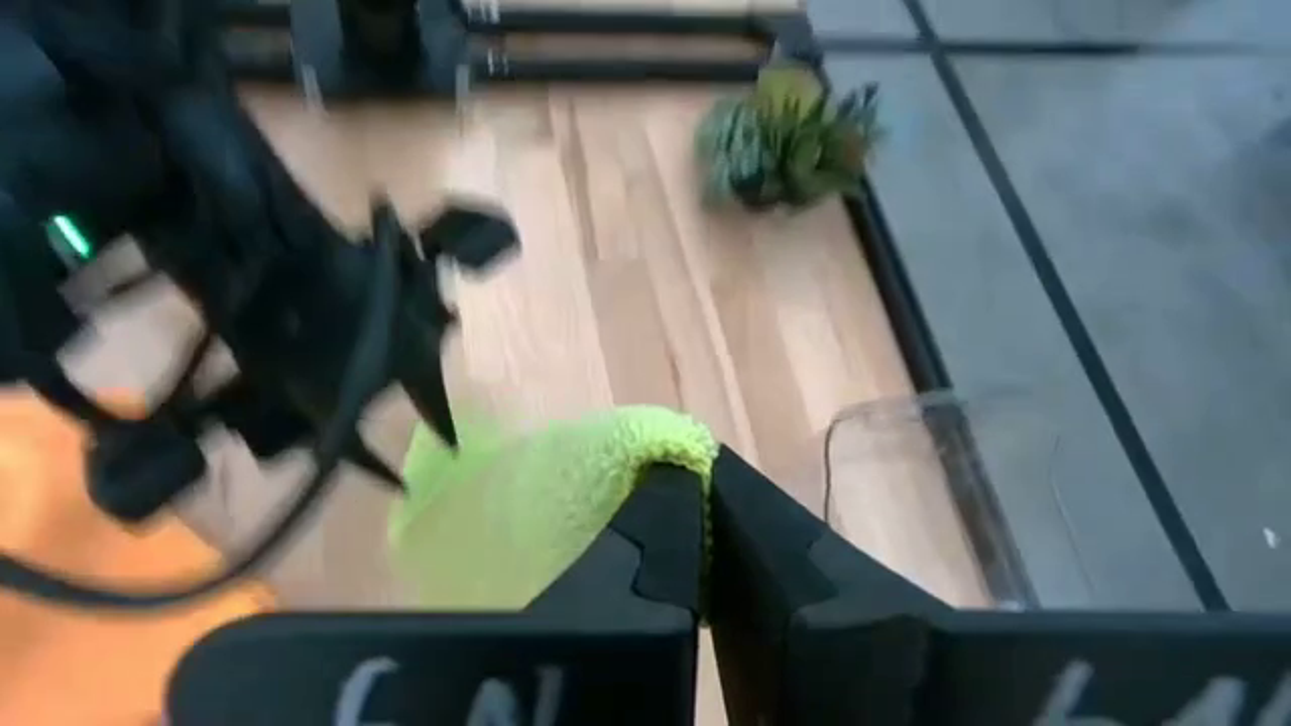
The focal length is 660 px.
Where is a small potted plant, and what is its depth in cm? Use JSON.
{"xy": [787, 140], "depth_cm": 47.5}
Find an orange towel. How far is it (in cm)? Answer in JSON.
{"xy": [87, 662], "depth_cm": 31.7}
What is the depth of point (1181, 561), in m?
1.437
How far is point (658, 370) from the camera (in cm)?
47.3
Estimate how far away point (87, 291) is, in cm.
15.7
